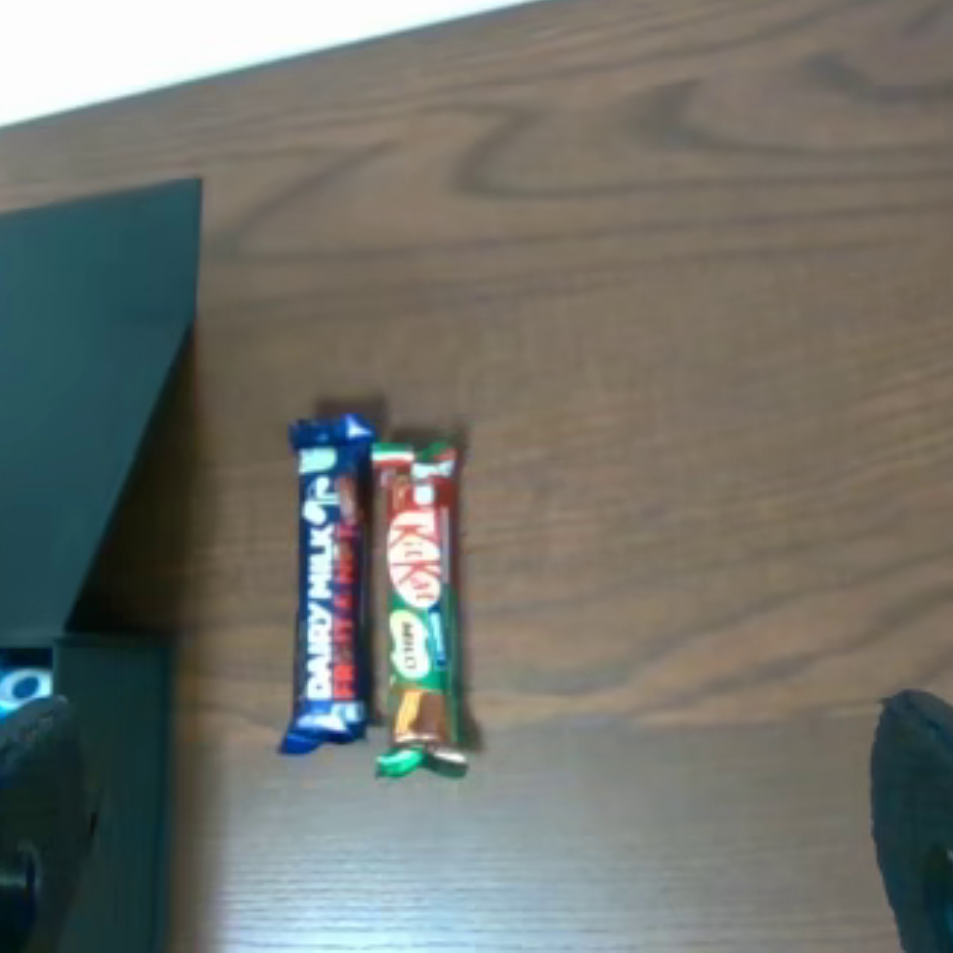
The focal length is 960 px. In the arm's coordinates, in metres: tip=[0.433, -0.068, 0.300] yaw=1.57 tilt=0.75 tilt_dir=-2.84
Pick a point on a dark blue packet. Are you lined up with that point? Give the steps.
Dark blue packet: at (335, 438)
Going straight down, the gripper lands at: (677, 717)
Error right in the image ≈ -0.143 m
Error up in the image ≈ 0.119 m
Image right, in the arm's axes = (cos(yaw), sin(yaw)) = (cos(1.57), sin(1.57)) = (0.001, 1.000)
Image up, in the arm's axes = (-sin(yaw), cos(yaw)) = (-1.000, 0.001)
Move = error right · image right + error up · image up = -0.143 · (0.001, 1.000) + 0.119 · (-1.000, 0.001) = (-0.119, -0.143) m
New position = tip + move = (0.433, -0.068) + (-0.119, -0.143) = (0.314, -0.211) m
Distance to move = √((-0.119)² + (-0.143)²) = 0.186 m
Lined up (within 0.02 m)? 0.186 ≥ 0.02, so no
